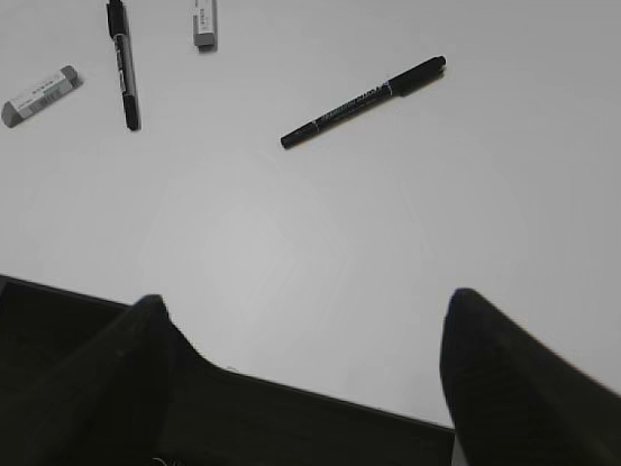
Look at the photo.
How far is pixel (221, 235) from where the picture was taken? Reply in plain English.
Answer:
Looking through the camera, pixel (221, 235) is about 36.9 centimetres away.
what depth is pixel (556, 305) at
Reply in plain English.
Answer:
Relative to the camera, pixel (556, 305) sits at a depth of 33.1 centimetres.
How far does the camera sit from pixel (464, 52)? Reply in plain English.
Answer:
Pixel (464, 52) appears at a camera distance of 42.0 centimetres.
